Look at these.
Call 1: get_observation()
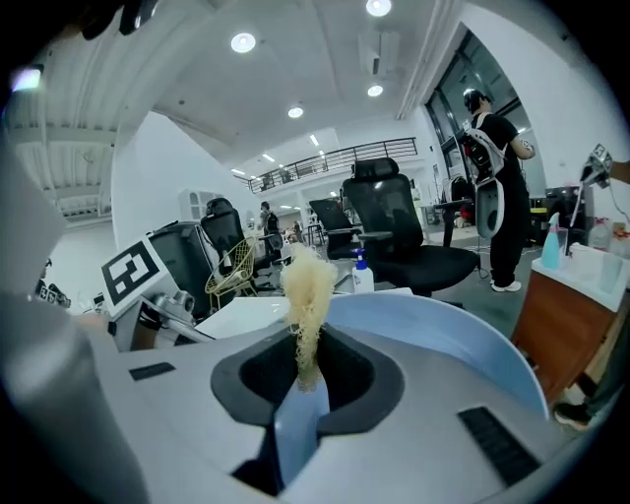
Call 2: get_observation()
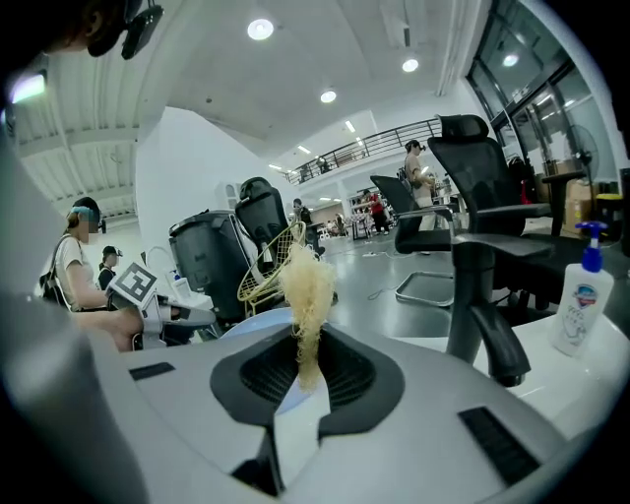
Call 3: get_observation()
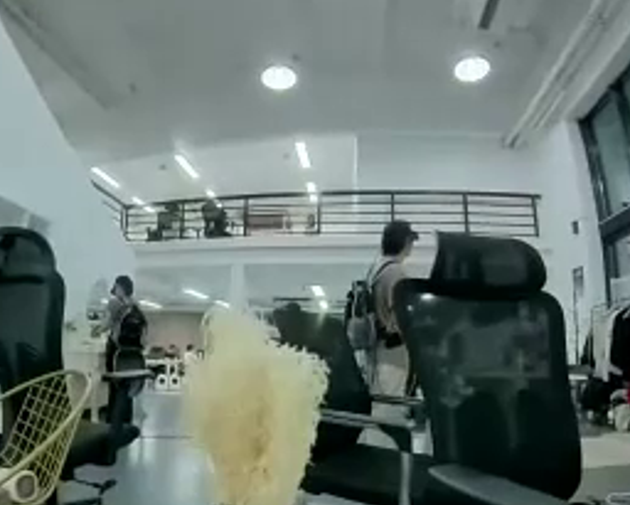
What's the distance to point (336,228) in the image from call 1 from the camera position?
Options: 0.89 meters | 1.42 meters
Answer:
1.42 meters
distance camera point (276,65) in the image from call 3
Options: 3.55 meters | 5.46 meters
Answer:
5.46 meters
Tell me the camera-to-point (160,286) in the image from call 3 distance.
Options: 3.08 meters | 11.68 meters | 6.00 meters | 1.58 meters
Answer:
6.00 meters
